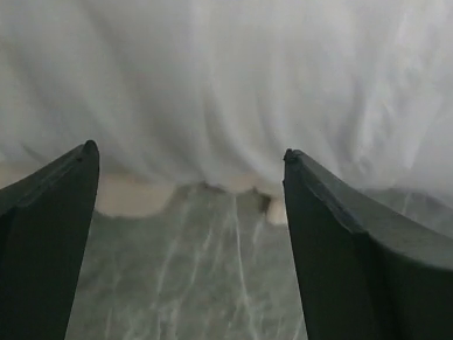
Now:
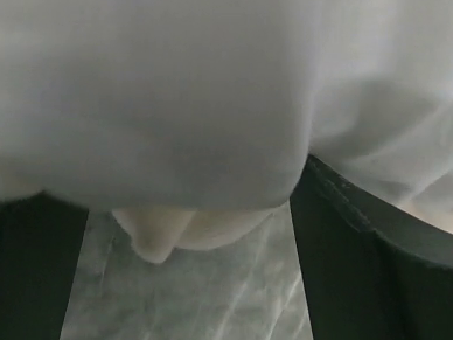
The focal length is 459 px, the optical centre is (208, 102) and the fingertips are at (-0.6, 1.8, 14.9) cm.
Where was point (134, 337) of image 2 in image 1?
[110, 276]
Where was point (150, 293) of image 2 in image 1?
[117, 250]
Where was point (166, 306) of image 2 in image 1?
[128, 257]
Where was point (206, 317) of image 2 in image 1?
[153, 263]
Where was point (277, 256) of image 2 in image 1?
[194, 222]
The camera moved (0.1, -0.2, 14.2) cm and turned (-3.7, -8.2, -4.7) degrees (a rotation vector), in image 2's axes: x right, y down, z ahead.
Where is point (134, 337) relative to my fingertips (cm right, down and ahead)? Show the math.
Same point in image 1: (110, 276)
Lens distortion: small
With the camera's turn undone = (110, 276) rotated by (3.7, 8.2, 4.7) degrees = (166, 234)
Parallax in y = 234 - 337 = -103 px
Pixels from centre = 234 - 102 = 132 px
Depth = (focal length * move down - pixels from centre * move ahead) / parallax = (459 * (-0.2) - 132 * 14.2) / (-103) = (-91.8 - 1874.4) / (-103) = -1966.2 / (-103) = 19.1 cm
Right of the camera = (x - centre x) * depth / focal length = (134 - 208) * 19.1 / 459 = -3.1 cm
Down from the camera = (y - centre y) * depth / focal length = (337 - 102) * 19.1 / 459 = 9.8 cm
From the fingertips = (right, down, depth) - fingertips = (-3.1, 9.8, 19.1) - (-0.6, 1.8, 14.9) = (-2.5, 8.0, 4.2) cm
If I closed now, would that point be between the fingertips? no
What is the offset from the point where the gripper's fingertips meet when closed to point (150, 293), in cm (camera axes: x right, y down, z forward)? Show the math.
Same point in image 1: (117, 250)
Lens distortion: small
With the camera's turn undone = (117, 250) rotated by (3.7, 8.2, 4.7) degrees = (175, 210)
Parallax in y = 210 - 293 = -83 px
Pixels from centre = 210 - 102 = 108 px
Depth = (focal length * move down - pixels from centre * move ahead) / parallax = (459 * (-0.2) - 108 * 14.2) / (-83) = (-91.8 - 1533.6) / (-83) = -1625.4 / (-83) = 19.6 cm
Right of the camera = (x - centre x) * depth / focal length = (150 - 208) * 19.6 / 459 = -2.5 cm
Down from the camera = (y - centre y) * depth / focal length = (293 - 102) * 19.6 / 459 = 8.2 cm
From the fingertips = (right, down, depth) - fingertips = (-2.5, 8.2, 19.6) - (-0.6, 1.8, 14.9) = (-1.9, 6.4, 4.7) cm
If I closed now, would that point be between the fingertips? no
